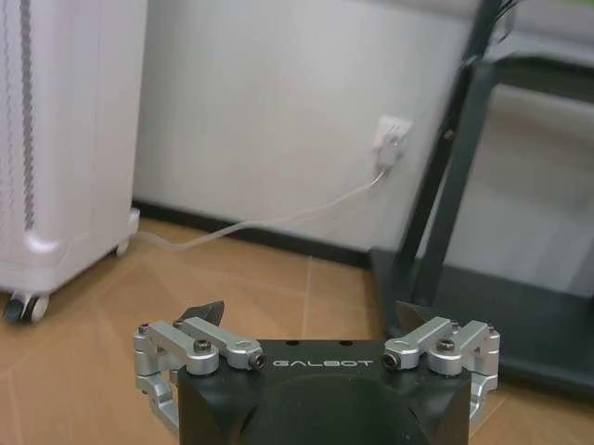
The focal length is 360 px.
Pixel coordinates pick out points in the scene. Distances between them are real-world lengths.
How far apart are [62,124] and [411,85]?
30.76 inches

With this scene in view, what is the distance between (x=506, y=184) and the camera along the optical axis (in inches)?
38.59

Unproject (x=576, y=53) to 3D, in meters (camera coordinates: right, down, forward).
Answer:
(0.683, -0.416, 0.872)

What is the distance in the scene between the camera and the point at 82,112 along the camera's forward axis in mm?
558

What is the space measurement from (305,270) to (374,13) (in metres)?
0.674

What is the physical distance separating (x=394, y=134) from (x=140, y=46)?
62.0 cm

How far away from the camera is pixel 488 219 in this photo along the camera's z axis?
39.91 inches

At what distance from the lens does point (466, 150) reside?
0.707m

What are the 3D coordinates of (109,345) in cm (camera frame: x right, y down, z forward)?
(-29.6, 19.4, 58.4)

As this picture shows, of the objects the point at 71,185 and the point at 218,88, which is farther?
the point at 218,88

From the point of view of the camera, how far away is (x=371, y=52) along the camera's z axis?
0.908 m

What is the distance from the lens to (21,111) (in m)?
0.481

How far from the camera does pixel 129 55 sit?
2.160 ft

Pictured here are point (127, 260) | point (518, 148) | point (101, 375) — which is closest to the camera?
point (101, 375)

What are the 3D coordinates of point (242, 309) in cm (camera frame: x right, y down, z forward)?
(-10.6, 17.6, 76.3)

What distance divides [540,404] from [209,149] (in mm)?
946

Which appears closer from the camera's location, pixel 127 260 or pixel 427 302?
pixel 427 302

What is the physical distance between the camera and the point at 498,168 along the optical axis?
38.18 inches

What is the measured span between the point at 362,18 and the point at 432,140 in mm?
356

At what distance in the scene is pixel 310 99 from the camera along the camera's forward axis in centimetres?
95.3

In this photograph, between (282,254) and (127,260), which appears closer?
(127,260)

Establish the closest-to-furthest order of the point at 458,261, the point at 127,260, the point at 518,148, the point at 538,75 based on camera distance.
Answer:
1. the point at 538,75
2. the point at 127,260
3. the point at 518,148
4. the point at 458,261

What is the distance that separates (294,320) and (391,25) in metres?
0.742
